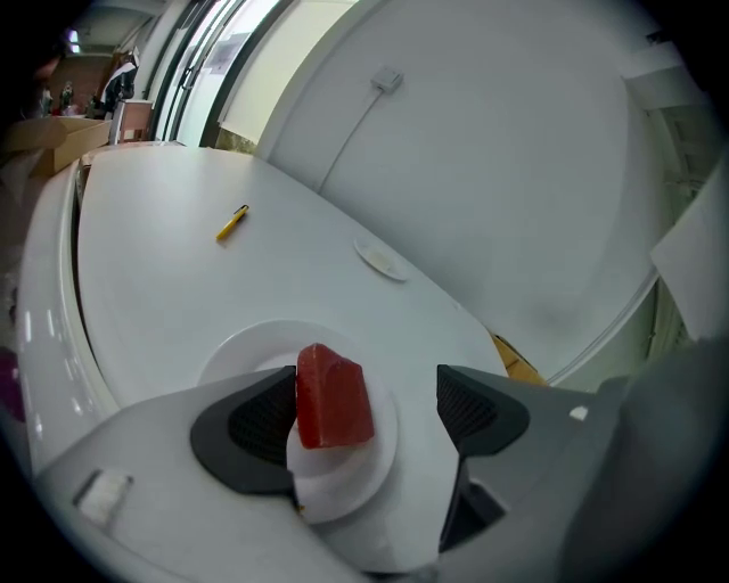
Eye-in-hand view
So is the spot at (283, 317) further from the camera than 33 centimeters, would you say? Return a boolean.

False

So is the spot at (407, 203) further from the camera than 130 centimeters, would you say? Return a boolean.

False

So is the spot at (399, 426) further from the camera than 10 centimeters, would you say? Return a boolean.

True

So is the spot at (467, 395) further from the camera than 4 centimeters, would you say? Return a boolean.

True

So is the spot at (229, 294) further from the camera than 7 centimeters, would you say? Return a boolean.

True

